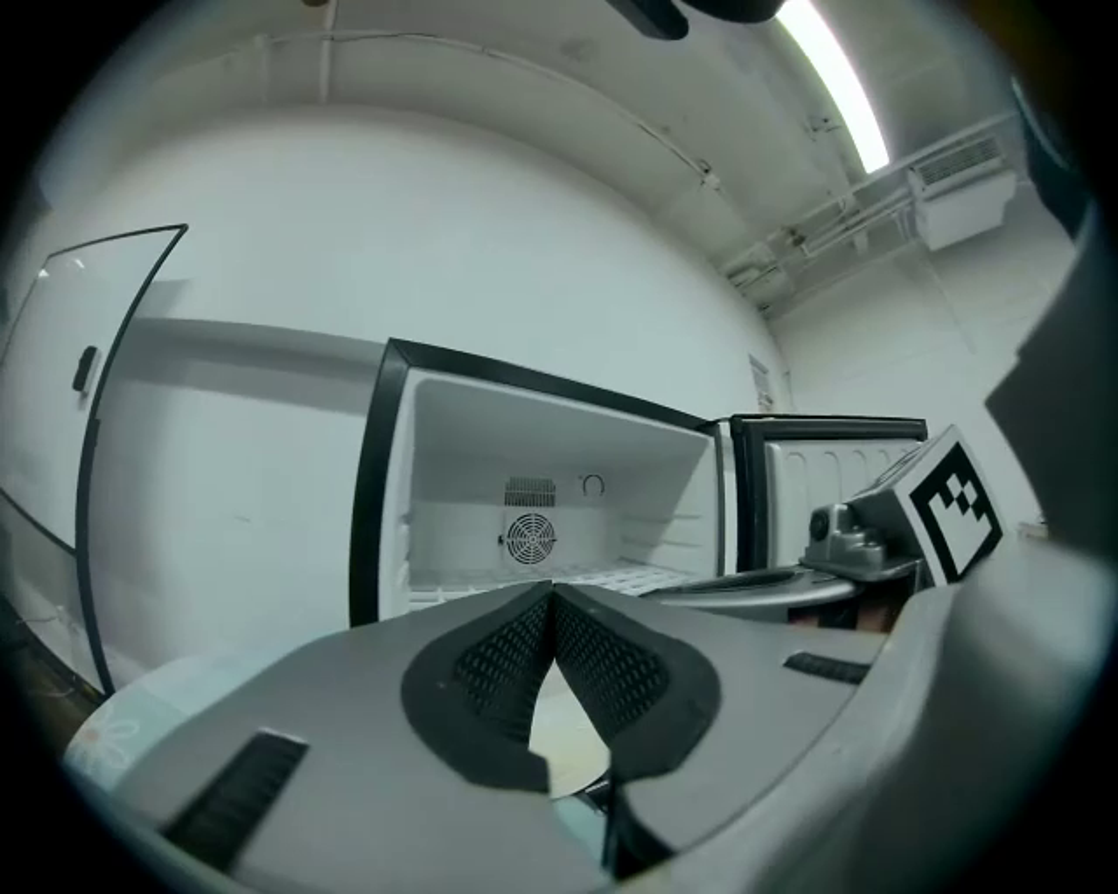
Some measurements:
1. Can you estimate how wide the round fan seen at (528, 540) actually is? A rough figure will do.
Roughly 8 centimeters.
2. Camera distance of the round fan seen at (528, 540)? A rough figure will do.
It's 39 centimeters away.
